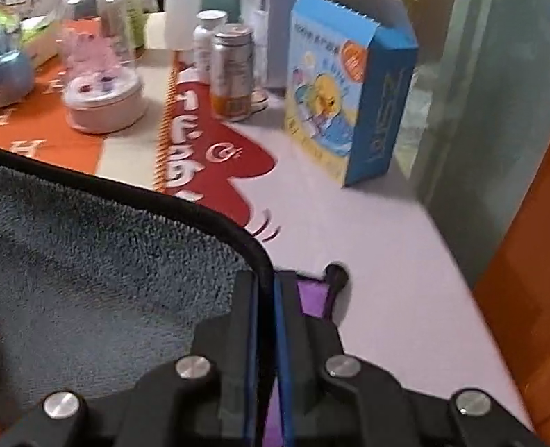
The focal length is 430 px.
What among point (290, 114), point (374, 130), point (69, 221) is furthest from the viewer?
point (290, 114)

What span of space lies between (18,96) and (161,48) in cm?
27.1

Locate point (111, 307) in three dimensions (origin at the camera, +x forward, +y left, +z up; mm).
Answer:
(156, 63, -34)

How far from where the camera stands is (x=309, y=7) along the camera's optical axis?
386 mm

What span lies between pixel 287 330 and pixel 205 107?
19.41 inches

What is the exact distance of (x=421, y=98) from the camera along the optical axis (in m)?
0.63

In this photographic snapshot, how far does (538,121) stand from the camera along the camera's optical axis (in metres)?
0.38

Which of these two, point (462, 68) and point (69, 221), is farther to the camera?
point (462, 68)

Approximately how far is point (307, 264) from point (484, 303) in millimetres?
178

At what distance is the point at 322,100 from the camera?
41.7 centimetres

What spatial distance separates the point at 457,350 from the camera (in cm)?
30.4

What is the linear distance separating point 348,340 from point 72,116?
1.357 feet

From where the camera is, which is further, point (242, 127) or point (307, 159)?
point (242, 127)

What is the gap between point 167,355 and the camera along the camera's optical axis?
14.9cm

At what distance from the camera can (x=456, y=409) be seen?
0.218 ft

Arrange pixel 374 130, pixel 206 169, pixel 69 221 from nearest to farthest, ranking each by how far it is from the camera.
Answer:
pixel 69 221 → pixel 374 130 → pixel 206 169

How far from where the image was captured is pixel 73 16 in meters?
0.41

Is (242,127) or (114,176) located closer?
(114,176)

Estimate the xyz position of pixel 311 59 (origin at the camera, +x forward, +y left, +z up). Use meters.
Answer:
(0.410, -0.038, 0.167)

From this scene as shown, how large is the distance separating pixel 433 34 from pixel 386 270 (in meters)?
0.38

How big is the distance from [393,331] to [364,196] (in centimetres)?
16.1

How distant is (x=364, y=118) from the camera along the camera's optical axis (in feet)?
1.27

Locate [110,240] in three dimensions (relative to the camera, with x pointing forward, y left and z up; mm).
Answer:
(159, 64, -8)
